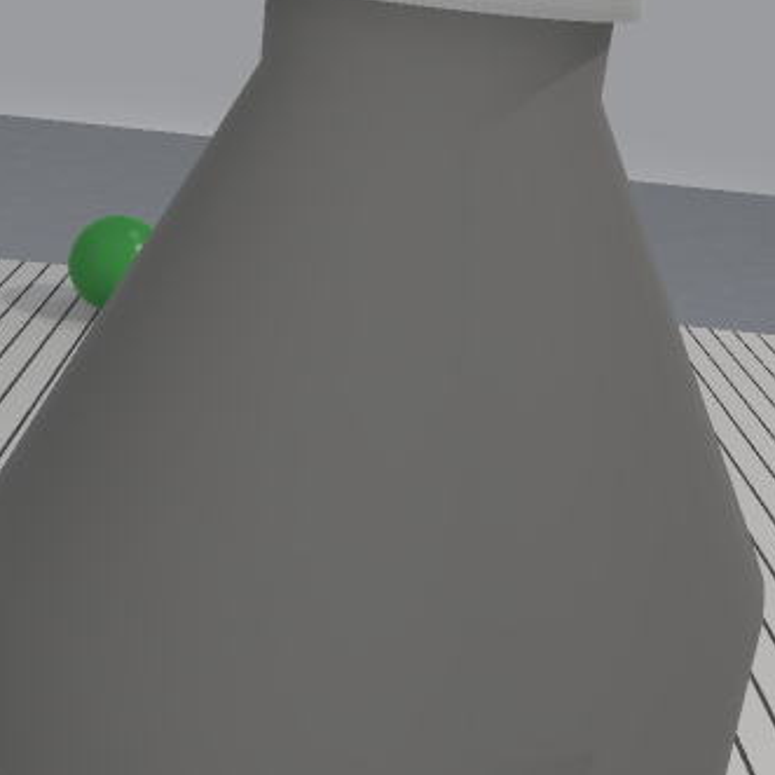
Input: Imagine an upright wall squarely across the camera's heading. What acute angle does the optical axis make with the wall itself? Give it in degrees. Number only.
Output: 67
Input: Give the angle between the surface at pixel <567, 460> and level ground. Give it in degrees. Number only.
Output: 62
